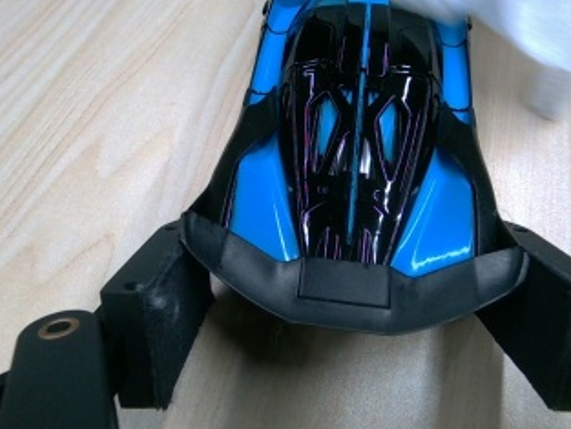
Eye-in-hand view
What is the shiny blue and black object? A toy car
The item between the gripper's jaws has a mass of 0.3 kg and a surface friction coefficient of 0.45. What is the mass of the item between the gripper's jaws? 0.3 kg
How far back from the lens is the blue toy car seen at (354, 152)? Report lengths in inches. 3.2 in
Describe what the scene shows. A glossy blue and black toy car sits on a light wooden surface, with black gripper parts around its near end. A blurry white object is partly visible in the top right corner.
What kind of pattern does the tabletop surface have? Pale wood grain
